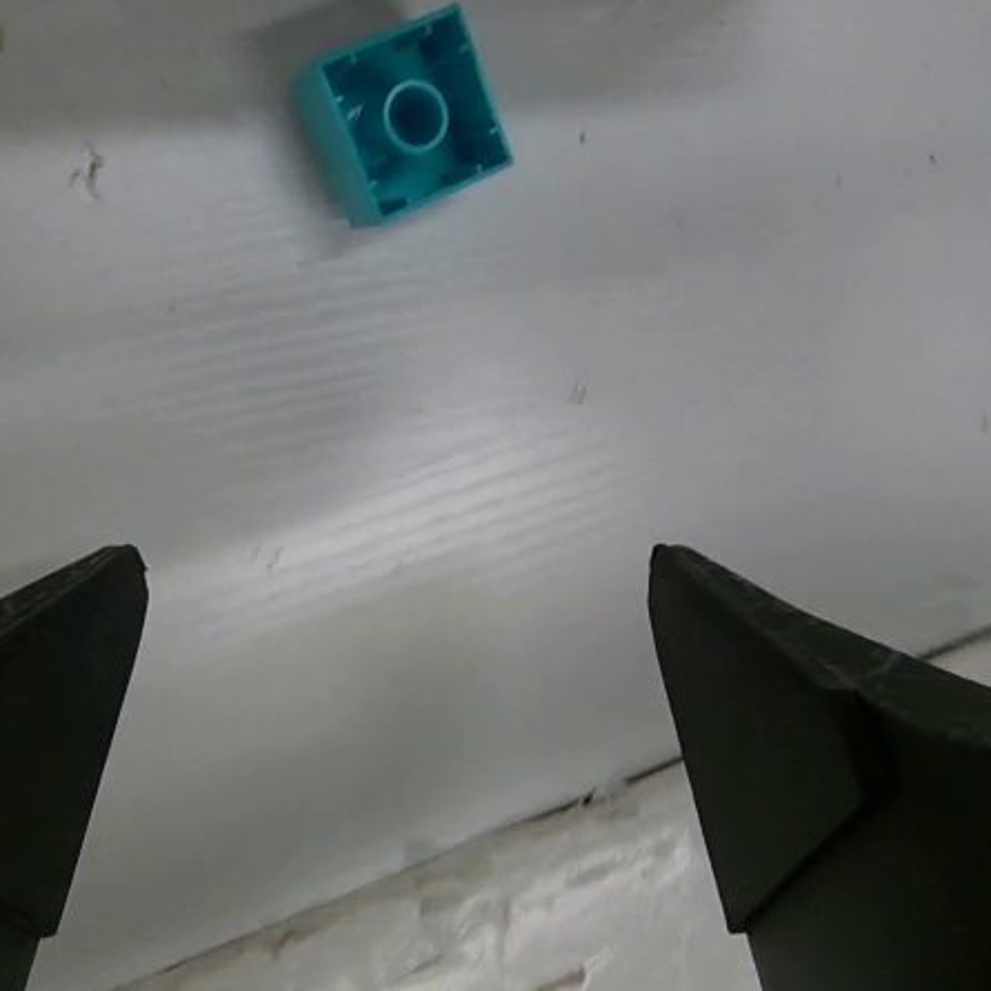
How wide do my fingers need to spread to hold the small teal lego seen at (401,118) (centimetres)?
About 3.6 centimetres, judging by the image.
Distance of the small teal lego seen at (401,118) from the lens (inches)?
6.6 inches or so.
